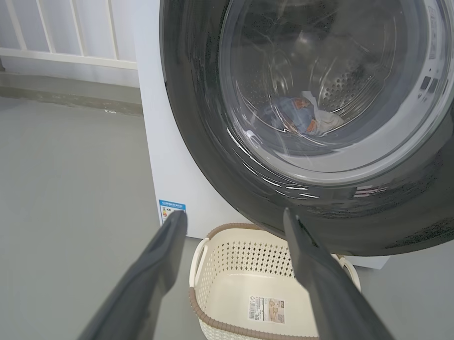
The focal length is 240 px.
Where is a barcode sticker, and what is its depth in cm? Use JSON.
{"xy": [266, 308], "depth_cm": 51.1}
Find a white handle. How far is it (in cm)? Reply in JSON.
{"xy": [204, 241], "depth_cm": 46.7}
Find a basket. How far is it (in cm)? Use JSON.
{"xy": [246, 289], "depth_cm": 54.4}
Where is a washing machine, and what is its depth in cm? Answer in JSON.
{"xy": [359, 112], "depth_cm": 43.4}
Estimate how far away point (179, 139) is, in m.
0.466
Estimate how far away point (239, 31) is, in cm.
37.5
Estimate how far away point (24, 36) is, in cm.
115.4
